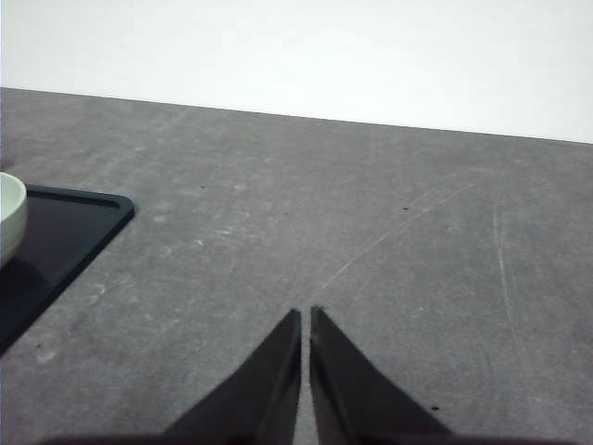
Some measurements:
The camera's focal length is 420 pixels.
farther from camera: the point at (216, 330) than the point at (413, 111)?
no
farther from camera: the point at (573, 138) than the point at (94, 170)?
yes
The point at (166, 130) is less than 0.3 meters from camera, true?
no
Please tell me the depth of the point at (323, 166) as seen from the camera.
0.543 meters
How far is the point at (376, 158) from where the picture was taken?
0.581 meters
